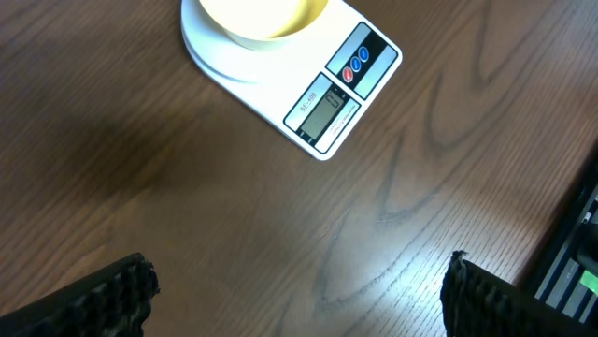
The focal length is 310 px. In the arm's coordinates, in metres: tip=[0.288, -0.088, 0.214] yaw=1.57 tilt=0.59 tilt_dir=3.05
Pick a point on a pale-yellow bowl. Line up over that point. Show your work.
Pale-yellow bowl: pixel (260, 22)
Going straight down, the gripper lands at: (287, 229)
Error right in the image ≈ -0.030 m
Error up in the image ≈ 0.198 m
Image right, in the arm's axes = (cos(yaw), sin(yaw)) = (cos(1.57), sin(1.57)) = (0.001, 1.000)
Image up, in the arm's axes = (-sin(yaw), cos(yaw)) = (-1.000, 0.001)
Move = error right × image right + error up × image up = -0.030 × (0.001, 1.000) + 0.198 × (-1.000, 0.001) = (-0.198, -0.030) m
New position = tip + move = (0.288, -0.088) + (-0.198, -0.030) = (0.090, -0.118) m
Length of the move = √((-0.198)² + (-0.030)²) = 0.200 m
Already lined up (within 0.02 m)? 0.200 ≥ 0.02, so no
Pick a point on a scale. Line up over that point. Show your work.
Scale: pixel (308, 83)
Going straight down, the gripper lands at: (287, 229)
Error right in the image ≈ 0.019 m
Error up in the image ≈ 0.148 m
Image right, in the arm's axes = (cos(yaw), sin(yaw)) = (cos(1.57), sin(1.57)) = (0.001, 1.000)
Image up, in the arm's axes = (-sin(yaw), cos(yaw)) = (-1.000, 0.001)
Move = error right × image right + error up × image up = 0.019 × (0.001, 1.000) + 0.148 × (-1.000, 0.001) = (-0.148, 0.019) m
New position = tip + move = (0.288, -0.088) + (-0.148, 0.019) = (0.140, -0.069) m
Length of the move = √((-0.148)² + 0.019²) = 0.149 m
Already lined up (within 0.02 m)? 0.149 ≥ 0.02, so no
